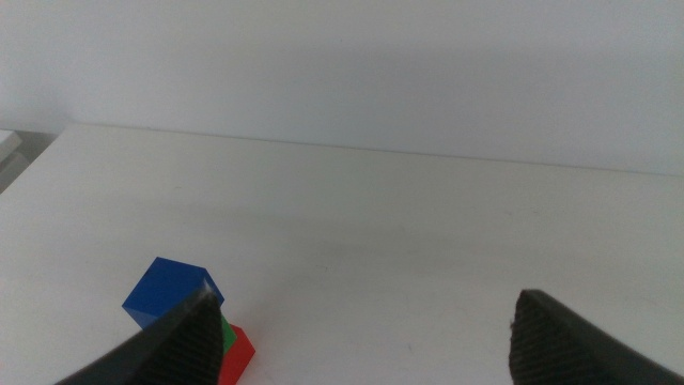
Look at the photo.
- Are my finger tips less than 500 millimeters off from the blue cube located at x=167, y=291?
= Yes
